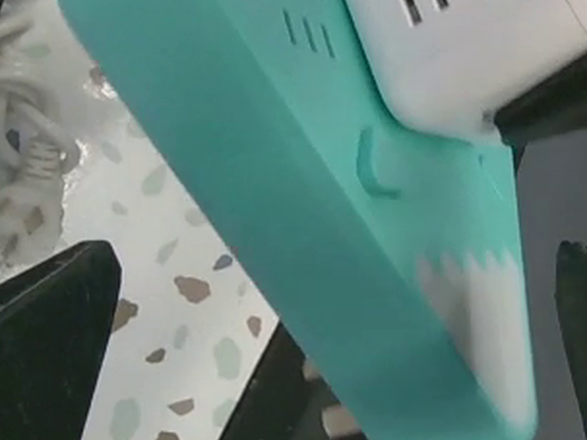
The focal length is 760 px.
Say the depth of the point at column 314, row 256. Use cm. 14.4 centimeters
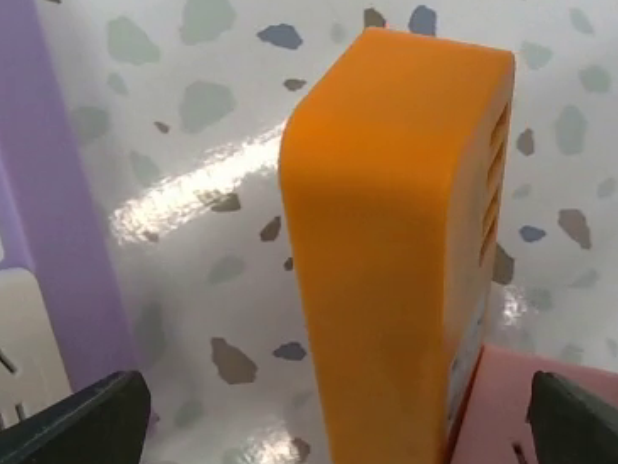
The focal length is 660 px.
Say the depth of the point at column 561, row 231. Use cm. 27.0 centimeters
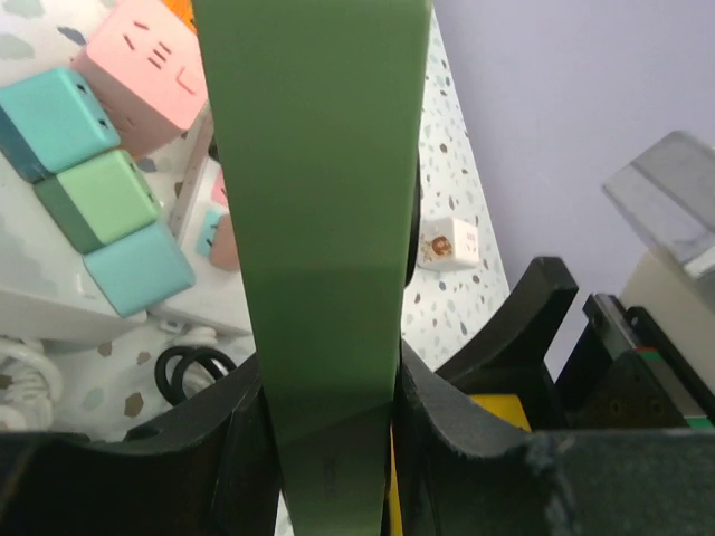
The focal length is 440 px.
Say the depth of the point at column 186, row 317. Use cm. 29.8 centimeters
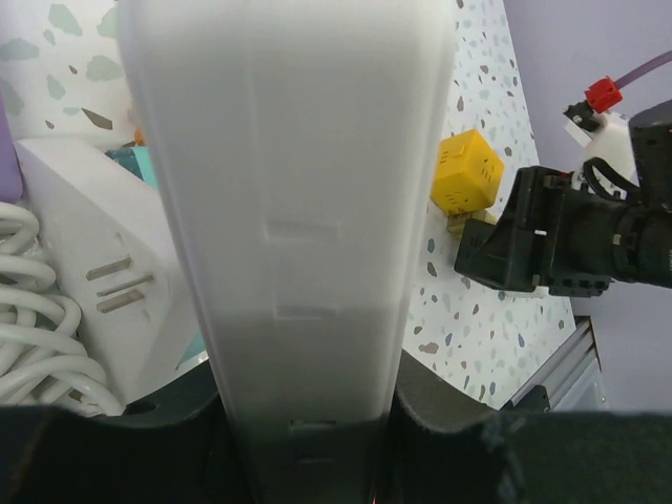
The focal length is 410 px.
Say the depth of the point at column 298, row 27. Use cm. 4.3 centimeters
